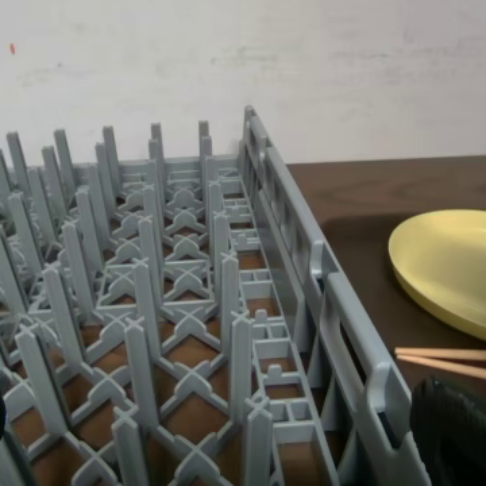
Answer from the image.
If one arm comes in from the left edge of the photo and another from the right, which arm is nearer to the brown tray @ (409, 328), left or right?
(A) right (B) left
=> A
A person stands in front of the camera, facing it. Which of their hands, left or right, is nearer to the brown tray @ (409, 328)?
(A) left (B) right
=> A
